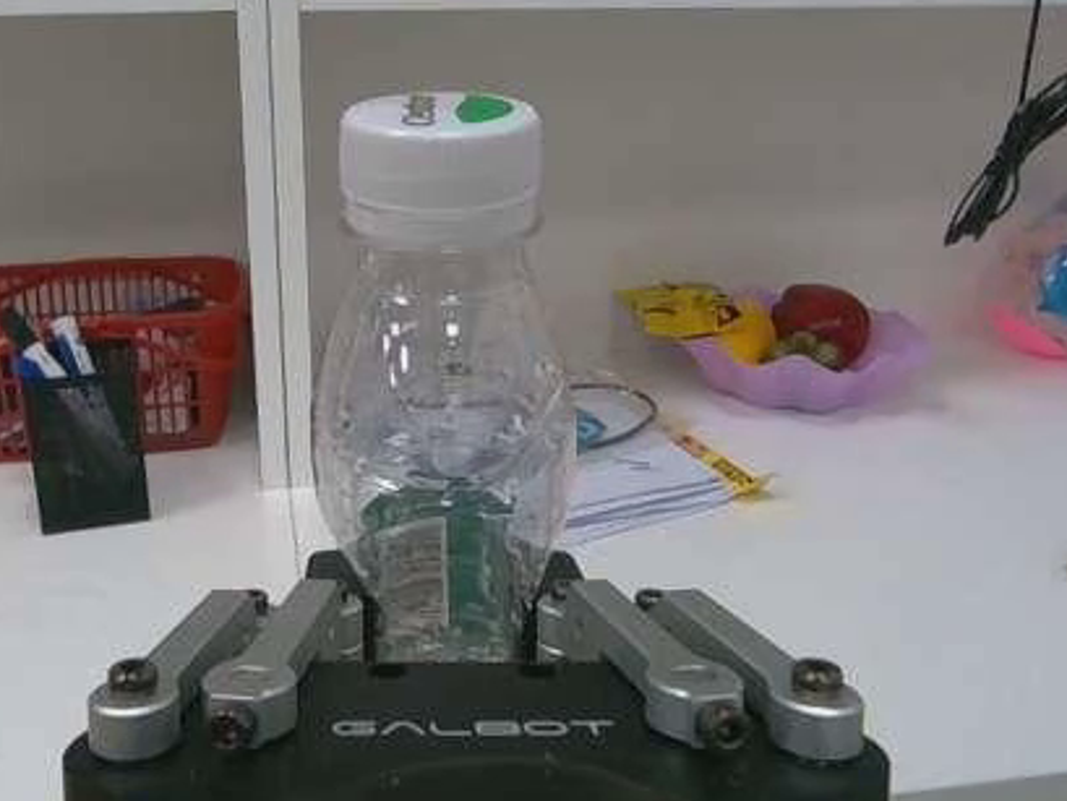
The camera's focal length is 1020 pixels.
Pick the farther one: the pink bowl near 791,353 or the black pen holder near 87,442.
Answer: It would be the pink bowl.
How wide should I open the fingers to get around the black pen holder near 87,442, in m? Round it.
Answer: About 0.07 m, judging by the image.
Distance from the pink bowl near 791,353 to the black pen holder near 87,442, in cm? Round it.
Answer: Roughly 56 cm.
